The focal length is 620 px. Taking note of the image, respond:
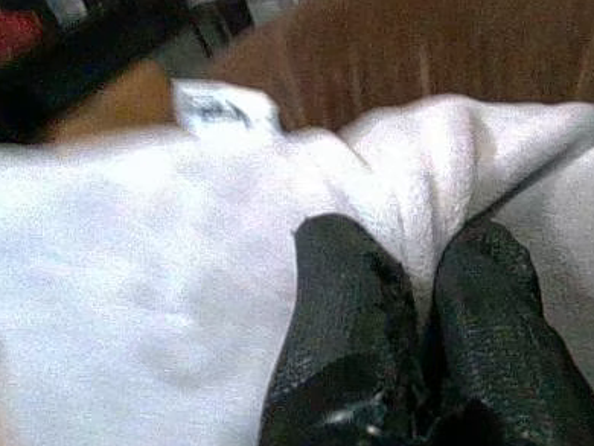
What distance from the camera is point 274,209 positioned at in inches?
4.28

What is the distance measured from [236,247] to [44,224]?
41mm

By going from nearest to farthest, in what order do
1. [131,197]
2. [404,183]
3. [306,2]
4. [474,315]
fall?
1. [474,315]
2. [404,183]
3. [131,197]
4. [306,2]

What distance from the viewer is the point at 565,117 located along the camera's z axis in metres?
0.104

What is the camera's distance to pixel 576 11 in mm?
523

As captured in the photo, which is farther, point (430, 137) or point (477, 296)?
point (430, 137)

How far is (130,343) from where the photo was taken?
11.5cm

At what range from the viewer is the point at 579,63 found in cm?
52.1

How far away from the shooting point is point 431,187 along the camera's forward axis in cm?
9.4

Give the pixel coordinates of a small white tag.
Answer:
(226,107)

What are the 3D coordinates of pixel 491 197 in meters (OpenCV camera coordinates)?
(0.032, -0.004, 0.098)

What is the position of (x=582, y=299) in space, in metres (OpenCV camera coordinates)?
(0.046, 0.012, 0.096)

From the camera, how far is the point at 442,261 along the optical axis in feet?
0.266

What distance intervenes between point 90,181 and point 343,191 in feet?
0.172

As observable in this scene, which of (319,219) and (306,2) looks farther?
(306,2)

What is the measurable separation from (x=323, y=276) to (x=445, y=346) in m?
0.017

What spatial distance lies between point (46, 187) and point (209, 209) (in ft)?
0.116

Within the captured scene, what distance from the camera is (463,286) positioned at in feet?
0.241
